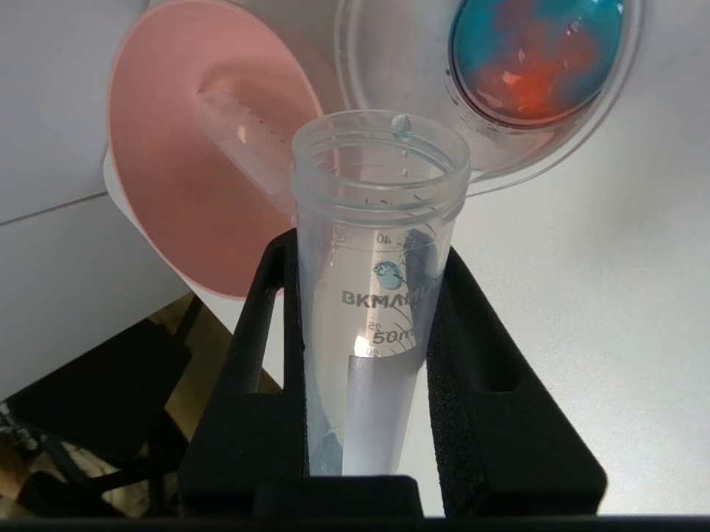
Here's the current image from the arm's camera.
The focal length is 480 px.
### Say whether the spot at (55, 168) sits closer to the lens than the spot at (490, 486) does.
No.

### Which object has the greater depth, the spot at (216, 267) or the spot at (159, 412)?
The spot at (159, 412) is further away.

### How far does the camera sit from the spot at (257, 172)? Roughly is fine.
Maybe 26 cm.

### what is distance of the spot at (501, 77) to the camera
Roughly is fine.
It's about 23 cm away.

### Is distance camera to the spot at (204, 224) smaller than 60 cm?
Yes.

